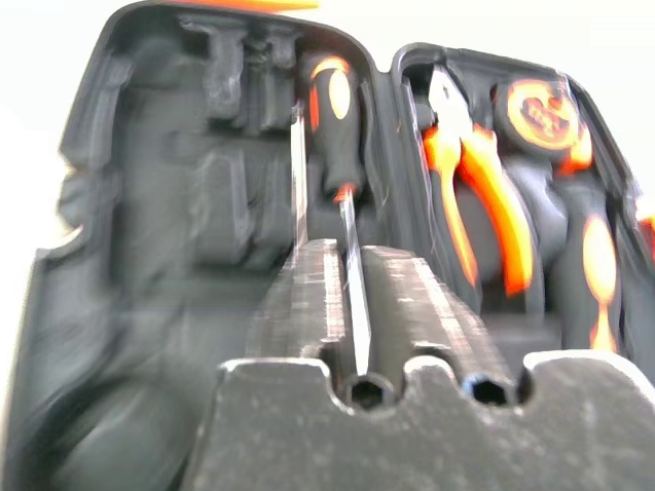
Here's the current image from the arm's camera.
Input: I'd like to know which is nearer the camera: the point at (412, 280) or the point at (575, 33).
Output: point at (412, 280)
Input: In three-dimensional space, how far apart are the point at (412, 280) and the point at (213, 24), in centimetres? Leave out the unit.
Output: 19.6
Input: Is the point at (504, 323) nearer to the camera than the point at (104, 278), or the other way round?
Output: point at (104, 278)
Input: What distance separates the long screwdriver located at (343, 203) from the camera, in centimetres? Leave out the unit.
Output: 18.8
